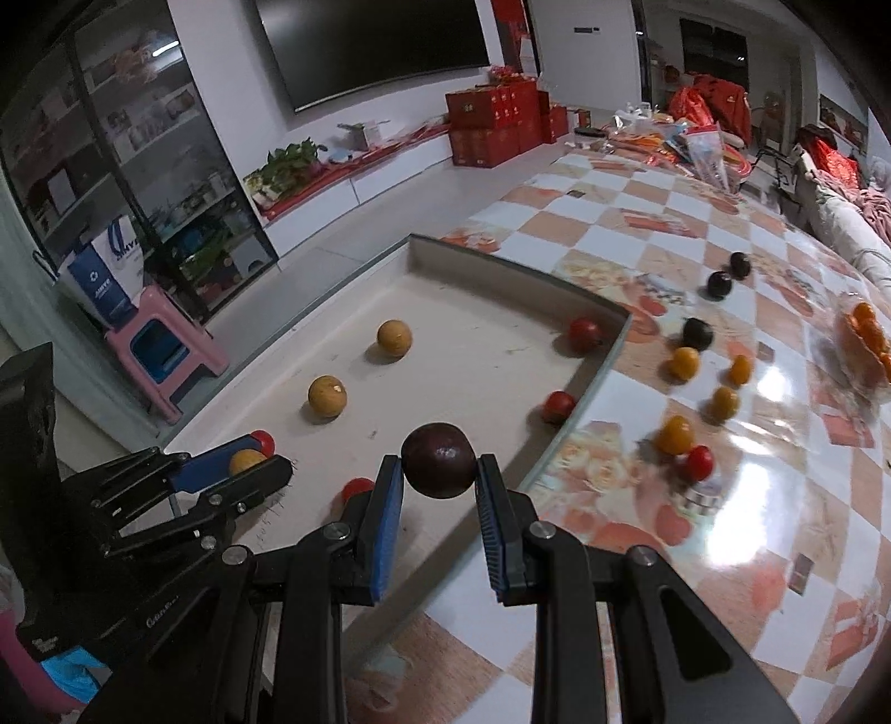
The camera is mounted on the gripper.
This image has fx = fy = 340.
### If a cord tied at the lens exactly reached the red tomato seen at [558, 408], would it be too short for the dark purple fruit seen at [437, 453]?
no

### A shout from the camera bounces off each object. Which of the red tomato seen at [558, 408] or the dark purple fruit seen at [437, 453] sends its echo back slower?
the red tomato

